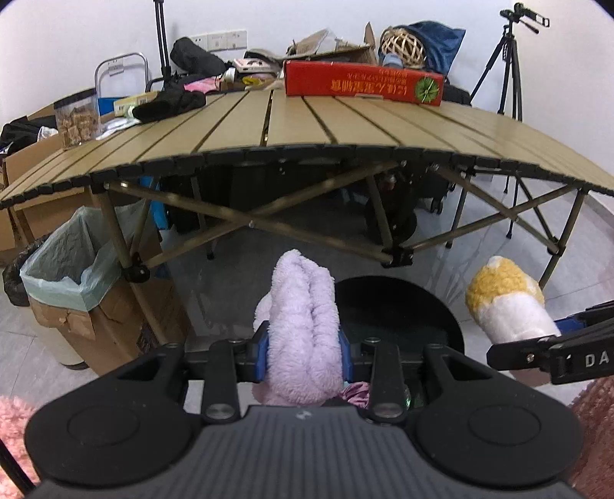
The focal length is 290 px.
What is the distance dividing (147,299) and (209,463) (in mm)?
460

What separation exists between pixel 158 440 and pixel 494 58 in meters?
1.491

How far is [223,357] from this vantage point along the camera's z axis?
0.087 m

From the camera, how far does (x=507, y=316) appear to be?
16.5cm

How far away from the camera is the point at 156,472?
0.036 meters

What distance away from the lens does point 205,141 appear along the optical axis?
239 mm

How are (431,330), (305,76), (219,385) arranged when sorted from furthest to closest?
(305,76) → (431,330) → (219,385)

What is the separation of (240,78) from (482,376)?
2.973 feet

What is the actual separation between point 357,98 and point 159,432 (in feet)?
1.860

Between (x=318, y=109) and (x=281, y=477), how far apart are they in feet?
1.341

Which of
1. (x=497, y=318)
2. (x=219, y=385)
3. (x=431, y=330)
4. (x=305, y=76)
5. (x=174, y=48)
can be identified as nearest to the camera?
(x=219, y=385)

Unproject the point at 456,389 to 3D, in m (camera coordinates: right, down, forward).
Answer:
(0.040, 0.035, 0.063)

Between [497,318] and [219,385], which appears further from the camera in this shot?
[497,318]

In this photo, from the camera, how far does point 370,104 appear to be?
0.424m

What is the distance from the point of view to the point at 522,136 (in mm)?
388

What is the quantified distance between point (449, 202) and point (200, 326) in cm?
117.7

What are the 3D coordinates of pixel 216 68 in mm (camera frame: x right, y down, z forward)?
(-345, -734, 904)

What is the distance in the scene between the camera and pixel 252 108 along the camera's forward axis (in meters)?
0.388

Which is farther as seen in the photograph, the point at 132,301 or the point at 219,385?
the point at 132,301

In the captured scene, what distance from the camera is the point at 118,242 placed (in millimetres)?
344

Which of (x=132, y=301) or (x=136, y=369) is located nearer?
(x=136, y=369)

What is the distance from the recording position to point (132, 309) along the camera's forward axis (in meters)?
0.419

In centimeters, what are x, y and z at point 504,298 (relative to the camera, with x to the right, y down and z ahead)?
(14.8, 3.0, 17.4)
